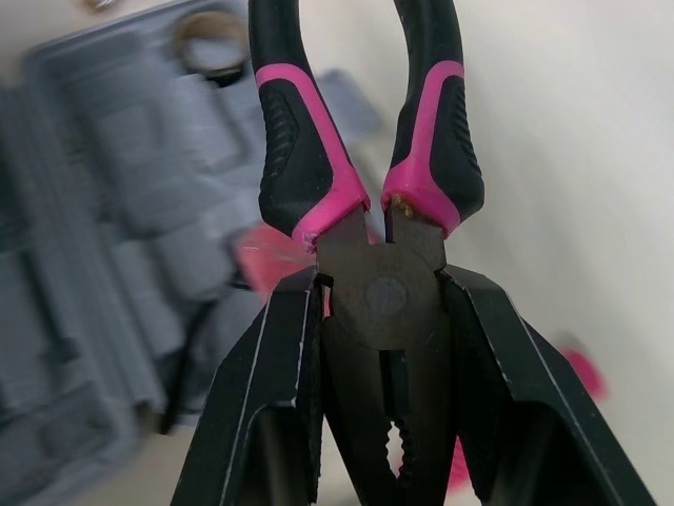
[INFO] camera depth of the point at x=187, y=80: 225 mm
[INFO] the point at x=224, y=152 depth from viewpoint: 216 mm
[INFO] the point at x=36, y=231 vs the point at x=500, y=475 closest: the point at x=500, y=475
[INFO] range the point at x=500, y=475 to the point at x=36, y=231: 214 mm
